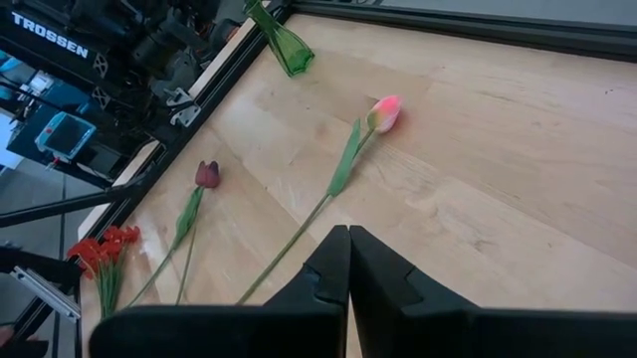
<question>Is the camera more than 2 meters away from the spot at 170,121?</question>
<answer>no</answer>
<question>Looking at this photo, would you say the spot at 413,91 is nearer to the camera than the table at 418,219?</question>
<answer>no</answer>
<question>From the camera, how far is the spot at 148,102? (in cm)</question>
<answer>60.1 centimeters</answer>
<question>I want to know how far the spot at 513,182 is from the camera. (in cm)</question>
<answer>28.0 centimeters</answer>
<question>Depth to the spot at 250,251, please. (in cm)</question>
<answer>42.4 centimeters</answer>
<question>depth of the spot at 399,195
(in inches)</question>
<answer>13.3 inches</answer>
